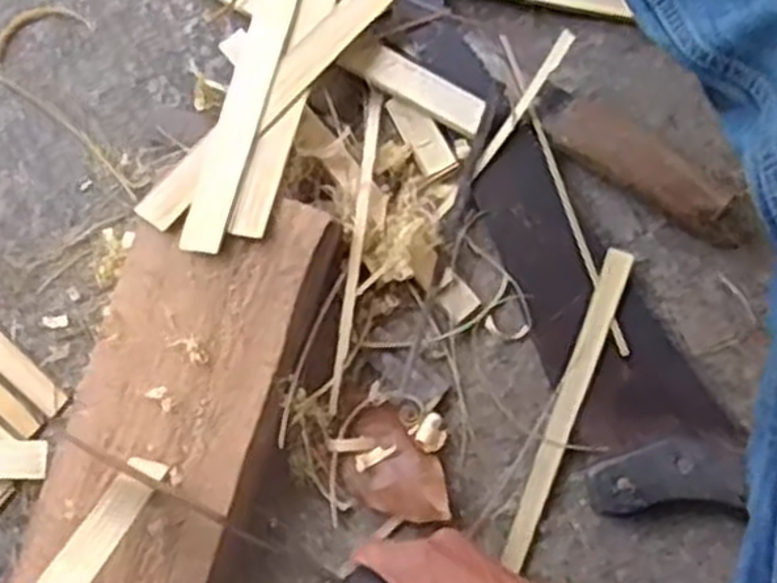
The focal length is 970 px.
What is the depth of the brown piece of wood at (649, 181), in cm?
63.3
